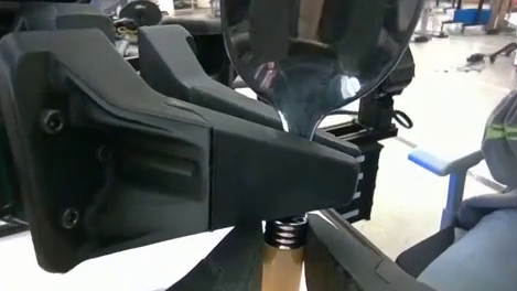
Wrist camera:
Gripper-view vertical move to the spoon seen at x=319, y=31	Up
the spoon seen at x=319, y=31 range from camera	9.1 cm
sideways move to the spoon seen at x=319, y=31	Right: 0.7 cm
